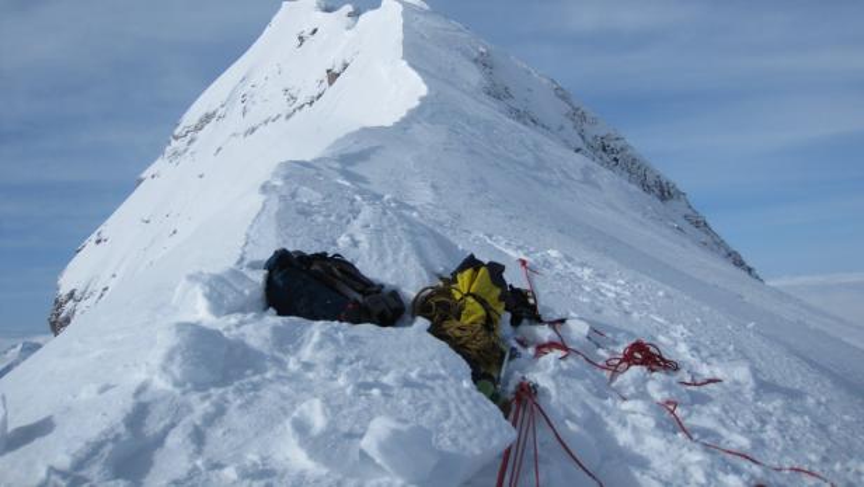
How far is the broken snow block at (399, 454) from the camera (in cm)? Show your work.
Edge pixels: (366, 429), (437, 464)
Physical span ≈ 32.7 cm
Span in the image = √((437 - 366)² + (464 - 429)²) = 79 px
Focal length ≈ 690 px
Depth = focal length × physical span / span in the image = 690 × 32.7 / 79 = 285.6 cm
